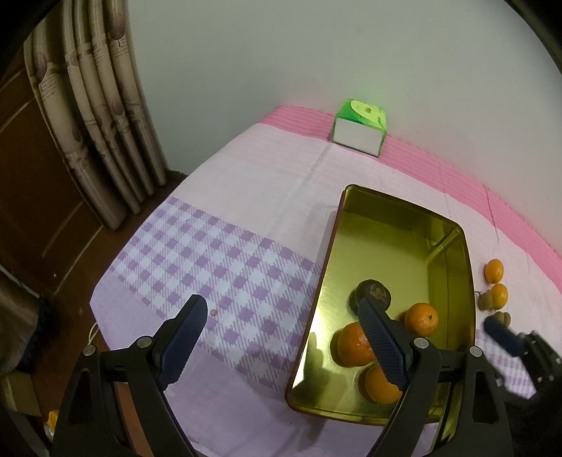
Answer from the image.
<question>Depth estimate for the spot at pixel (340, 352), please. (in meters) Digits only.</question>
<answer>0.161</answer>
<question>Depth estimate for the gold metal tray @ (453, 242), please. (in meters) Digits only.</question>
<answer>0.223</answer>
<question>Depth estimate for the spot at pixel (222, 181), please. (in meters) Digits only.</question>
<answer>0.301</answer>
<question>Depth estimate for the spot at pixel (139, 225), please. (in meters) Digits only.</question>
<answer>0.890</answer>
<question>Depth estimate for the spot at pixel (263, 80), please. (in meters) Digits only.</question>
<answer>0.448</answer>
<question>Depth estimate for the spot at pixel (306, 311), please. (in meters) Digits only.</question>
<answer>0.201</answer>
